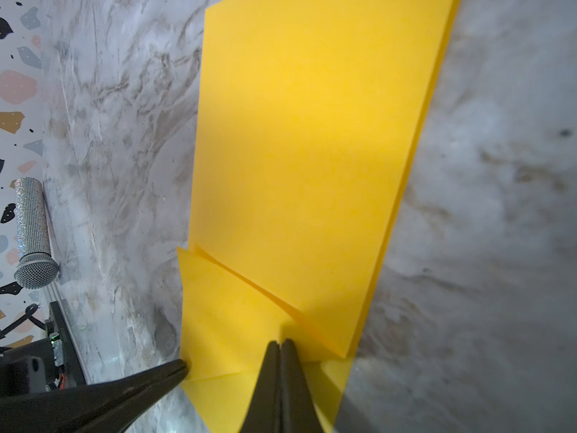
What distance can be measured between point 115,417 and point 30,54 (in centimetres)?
66.5

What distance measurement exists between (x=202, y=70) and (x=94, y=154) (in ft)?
0.662

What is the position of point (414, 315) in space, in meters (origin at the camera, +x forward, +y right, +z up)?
(0.069, 0.035, -0.026)

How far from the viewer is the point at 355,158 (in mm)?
74

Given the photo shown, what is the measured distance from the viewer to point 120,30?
18.9 cm

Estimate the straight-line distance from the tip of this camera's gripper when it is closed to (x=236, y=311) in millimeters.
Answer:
28

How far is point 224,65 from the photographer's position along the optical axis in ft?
0.360

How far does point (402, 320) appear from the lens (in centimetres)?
7.1

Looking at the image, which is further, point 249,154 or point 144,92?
point 144,92

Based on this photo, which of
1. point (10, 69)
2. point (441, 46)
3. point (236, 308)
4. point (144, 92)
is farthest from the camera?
point (10, 69)

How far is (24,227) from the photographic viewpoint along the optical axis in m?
0.408

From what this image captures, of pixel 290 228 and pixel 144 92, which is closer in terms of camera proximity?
pixel 290 228

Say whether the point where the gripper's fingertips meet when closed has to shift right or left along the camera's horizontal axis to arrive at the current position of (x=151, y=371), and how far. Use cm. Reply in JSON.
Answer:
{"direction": "left", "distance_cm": 7.1}

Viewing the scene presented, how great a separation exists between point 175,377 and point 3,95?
2.120 ft

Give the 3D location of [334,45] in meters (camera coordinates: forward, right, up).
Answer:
(0.075, 0.014, 0.050)

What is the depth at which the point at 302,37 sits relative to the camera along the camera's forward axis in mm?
82

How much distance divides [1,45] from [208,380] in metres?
0.679

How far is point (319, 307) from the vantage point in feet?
0.278

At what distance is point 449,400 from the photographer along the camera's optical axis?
0.213 ft

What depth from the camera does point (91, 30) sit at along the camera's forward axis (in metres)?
0.234

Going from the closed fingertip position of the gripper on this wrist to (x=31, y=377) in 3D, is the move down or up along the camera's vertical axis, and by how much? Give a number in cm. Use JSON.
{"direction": "down", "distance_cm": 3.8}

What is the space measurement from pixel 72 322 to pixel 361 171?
47.5 centimetres

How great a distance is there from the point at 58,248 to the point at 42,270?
36mm

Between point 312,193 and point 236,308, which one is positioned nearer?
point 312,193

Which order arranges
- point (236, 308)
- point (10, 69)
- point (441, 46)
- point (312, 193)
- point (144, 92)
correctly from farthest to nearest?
point (10, 69)
point (144, 92)
point (236, 308)
point (312, 193)
point (441, 46)

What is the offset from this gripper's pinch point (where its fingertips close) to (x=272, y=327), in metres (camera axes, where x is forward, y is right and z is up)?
(0.004, -0.003, 0.008)

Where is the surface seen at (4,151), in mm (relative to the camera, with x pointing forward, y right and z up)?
(467, -568, 123)
